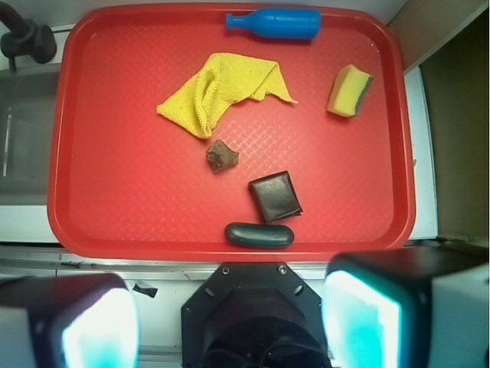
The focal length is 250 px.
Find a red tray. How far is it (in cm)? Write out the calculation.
Pixel: (99, 230)
Endpoints: (53, 132), (409, 132)
Apparent size = 409 - 53 = 356 px
Physical size ≈ 41.7 cm
Distance from the camera = focal length × physical size / apparent size = 250 × 41.7 / 356 = 29.3 cm
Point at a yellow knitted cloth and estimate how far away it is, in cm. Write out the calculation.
Pixel: (218, 93)
Endpoints: (161, 115), (279, 68)
Apparent size = √((279 - 161)² + (115 - 68)²) = 127 px
Physical size ≈ 15.3 cm
Distance from the camera = focal length × physical size / apparent size = 250 × 15.3 / 127 = 30.1 cm
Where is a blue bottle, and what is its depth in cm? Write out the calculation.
Pixel: (276, 22)
Endpoints: (226, 24), (321, 24)
Apparent size = 321 - 226 = 95 px
Physical size ≈ 11.3 cm
Distance from the camera = focal length × physical size / apparent size = 250 × 11.3 / 95 = 29.7 cm
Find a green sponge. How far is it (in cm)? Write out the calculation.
Pixel: (351, 90)
Endpoints: (338, 115), (358, 69)
Apparent size = √((358 - 338)² + (115 - 69)²) = 50 px
Physical size ≈ 5.7 cm
Distance from the camera = focal length × physical size / apparent size = 250 × 5.7 / 50 = 28.5 cm
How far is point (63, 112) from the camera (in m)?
0.28
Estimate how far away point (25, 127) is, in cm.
30.3
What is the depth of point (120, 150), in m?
0.30
